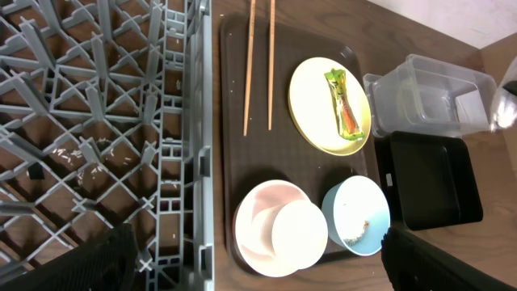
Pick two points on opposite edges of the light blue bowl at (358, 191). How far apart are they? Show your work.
Physical size ≈ 12.0 cm
Opposite edges: (347, 179), (368, 255)
Size in pixels = √((368 - 347)² + (255 - 179)²) = 79 px
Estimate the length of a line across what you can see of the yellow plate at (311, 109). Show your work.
Physical size ≈ 18.4 cm
Opposite edges: (306, 61), (352, 153)
Size in pixels = √((352 - 306)² + (153 - 61)²) = 103 px
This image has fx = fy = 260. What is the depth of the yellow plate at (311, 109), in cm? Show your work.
Distance = focal length × physical size / size in pixels = 260 × 18.4 / 103 = 46.4 cm
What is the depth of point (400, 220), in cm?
46.1
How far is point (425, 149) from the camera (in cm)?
59.4
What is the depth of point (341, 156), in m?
0.474
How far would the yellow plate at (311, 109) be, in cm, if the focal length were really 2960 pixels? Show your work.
Distance = focal length × physical size / size in pixels = 2960 × 18.4 / 103 = 528.8 cm
